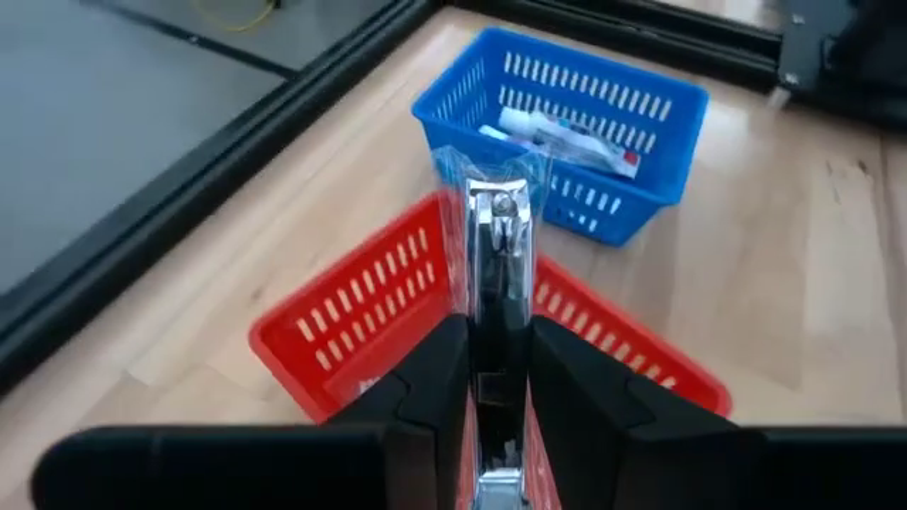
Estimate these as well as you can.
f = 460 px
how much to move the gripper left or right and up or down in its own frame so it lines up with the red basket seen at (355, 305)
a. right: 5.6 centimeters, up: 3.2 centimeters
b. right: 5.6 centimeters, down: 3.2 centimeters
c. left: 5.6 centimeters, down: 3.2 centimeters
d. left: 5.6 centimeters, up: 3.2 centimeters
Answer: c. left: 5.6 centimeters, down: 3.2 centimeters
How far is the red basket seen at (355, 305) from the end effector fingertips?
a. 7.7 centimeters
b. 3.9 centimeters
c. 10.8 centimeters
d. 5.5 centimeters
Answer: c. 10.8 centimeters
